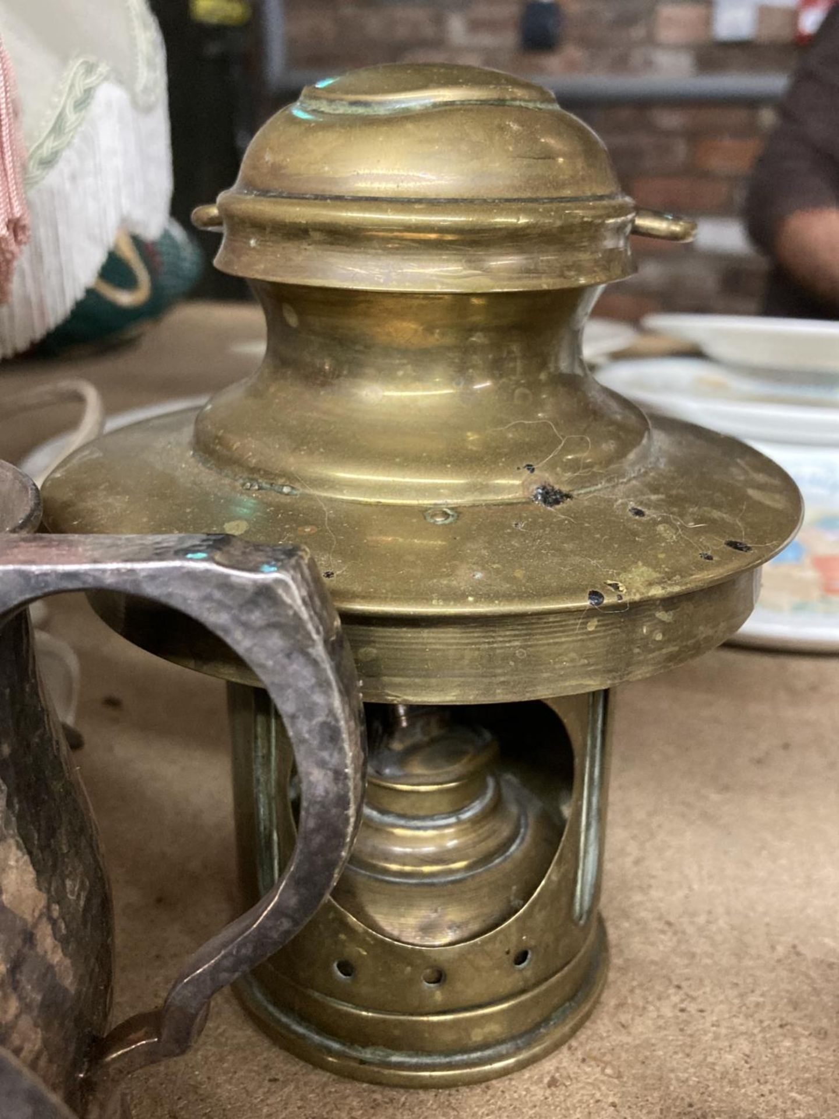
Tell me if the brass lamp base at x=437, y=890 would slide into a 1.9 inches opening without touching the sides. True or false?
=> False
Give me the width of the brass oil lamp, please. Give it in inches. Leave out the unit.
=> 6.5
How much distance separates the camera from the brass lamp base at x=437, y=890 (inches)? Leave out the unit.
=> 15.2
